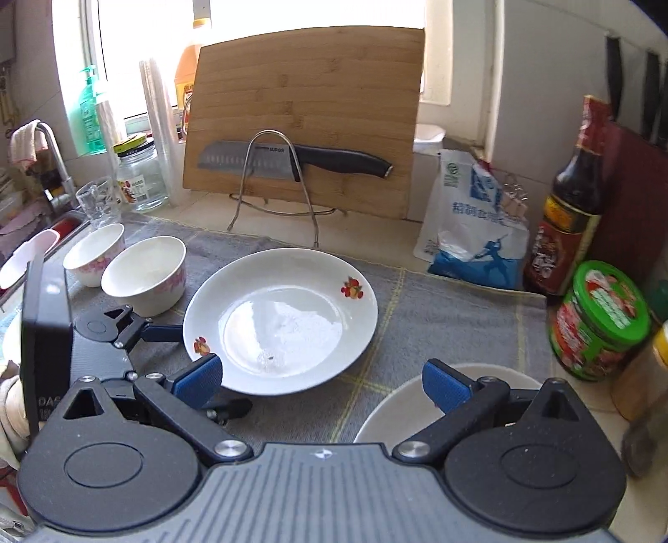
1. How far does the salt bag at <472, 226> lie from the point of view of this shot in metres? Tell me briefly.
It's about 0.32 m away.
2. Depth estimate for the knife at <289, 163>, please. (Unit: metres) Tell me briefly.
I'd estimate 0.38 m.
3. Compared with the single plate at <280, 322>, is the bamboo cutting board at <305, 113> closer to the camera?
no
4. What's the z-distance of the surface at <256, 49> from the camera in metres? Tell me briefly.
Roughly 0.35 m from the viewpoint.
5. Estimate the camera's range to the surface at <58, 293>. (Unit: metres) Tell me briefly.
Around 0.14 m.
